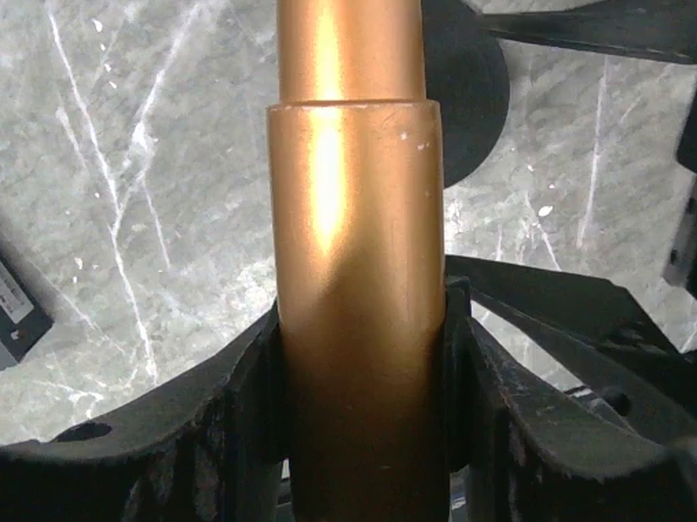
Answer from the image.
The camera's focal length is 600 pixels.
What distance is the surface at <527, 199> from the camera at (centimeters)? Tell me briefly. Depth: 34.0 centimetres.
What distance is the surface at <200, 117> from the camera at (centimeters)? Tell me briefly. Depth: 33.6 centimetres.
What distance is the surface at <107, 24> from the camera at (centimeters)? Tell me briefly. Depth: 31.8 centimetres.
What distance is the surface at <110, 50> from the camera at (centimeters)? Tell me briefly. Depth: 32.4 centimetres.
What distance is the surface at <512, 426> from the camera at (centimeters)? Tell me briefly. Depth: 8.1 centimetres.
